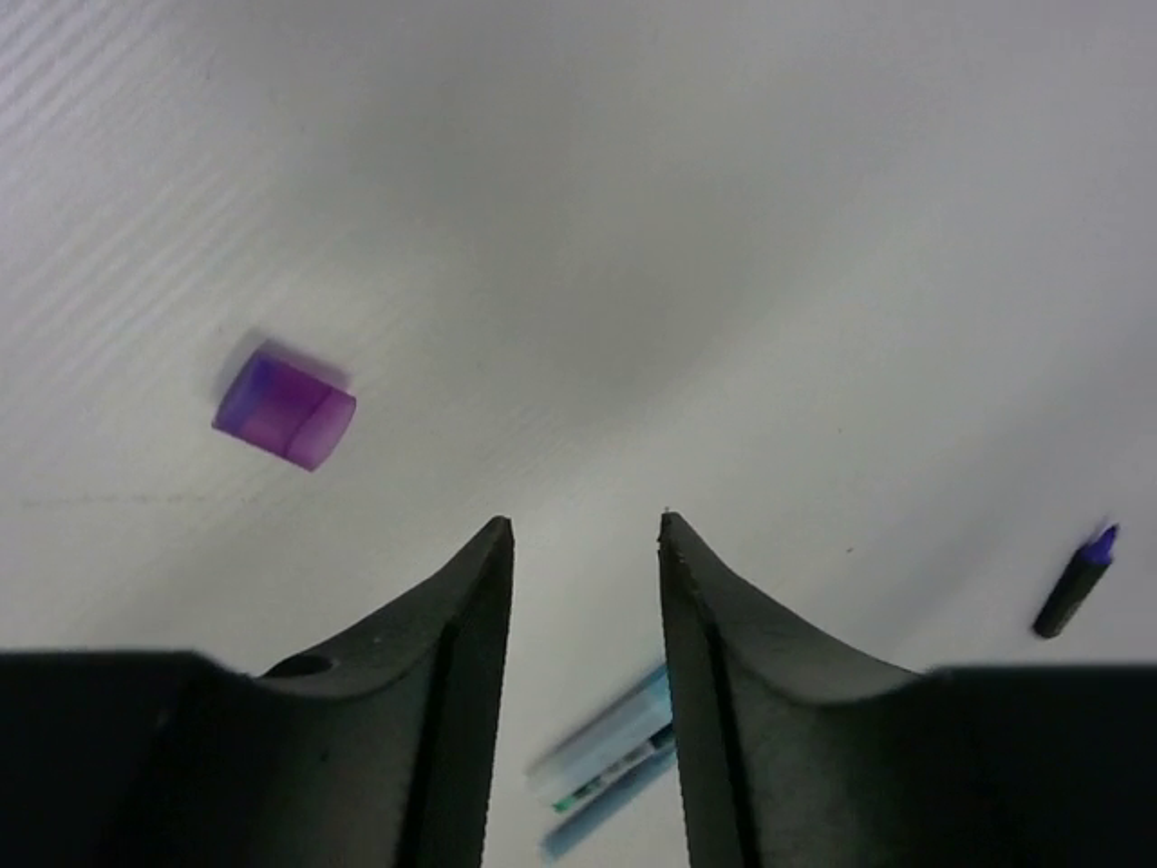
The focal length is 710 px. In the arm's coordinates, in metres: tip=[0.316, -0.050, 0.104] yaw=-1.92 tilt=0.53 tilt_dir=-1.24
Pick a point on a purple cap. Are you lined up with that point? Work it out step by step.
Purple cap: at (279, 407)
Spot straight below the gripper: (455, 349)
Gap right in the image ~ -0.054 m
Gap up in the image ~ -0.001 m
Image right, in the arm's axes = (cos(yaw), sin(yaw)) = (cos(-1.92), sin(-1.92)) = (-0.342, -0.940)
Image up, in the arm's axes = (-sin(yaw), cos(yaw)) = (0.940, -0.342)
Move = gap right * image right + gap up * image up = -0.054 * (-0.342, -0.940) + (-0.001) * (0.940, -0.342) = (0.018, 0.051) m
New position = tip + move = (0.316, -0.050) + (0.018, 0.051) = (0.334, 0.001) m
Distance to move = sqrt(0.018**2 + 0.051**2) = 0.054 m
Lined up (within 0.02 m)? 0.054 >= 0.02, so no
